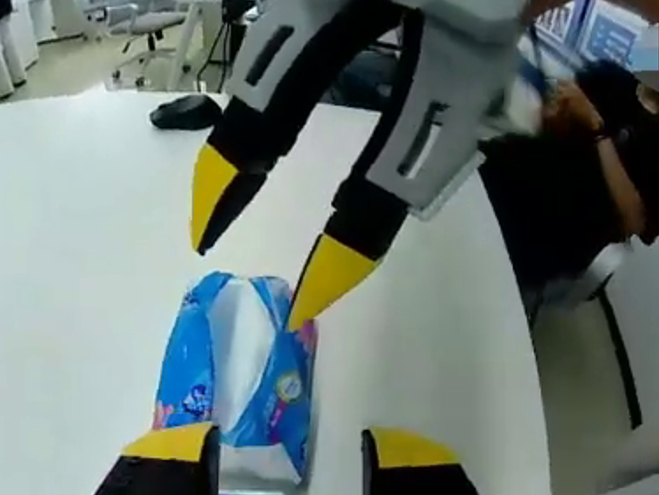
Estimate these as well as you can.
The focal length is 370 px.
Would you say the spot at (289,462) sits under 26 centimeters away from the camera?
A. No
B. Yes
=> B. Yes
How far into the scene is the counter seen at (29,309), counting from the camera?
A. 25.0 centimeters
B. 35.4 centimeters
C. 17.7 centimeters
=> A. 25.0 centimeters
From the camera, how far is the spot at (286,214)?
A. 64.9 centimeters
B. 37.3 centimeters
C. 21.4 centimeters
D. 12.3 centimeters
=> B. 37.3 centimeters
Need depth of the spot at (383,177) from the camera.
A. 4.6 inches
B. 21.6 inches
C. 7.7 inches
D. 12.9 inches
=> A. 4.6 inches
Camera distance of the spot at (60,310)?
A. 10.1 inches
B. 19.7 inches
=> A. 10.1 inches
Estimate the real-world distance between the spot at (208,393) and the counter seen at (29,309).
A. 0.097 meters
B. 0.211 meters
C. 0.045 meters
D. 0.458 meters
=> B. 0.211 meters
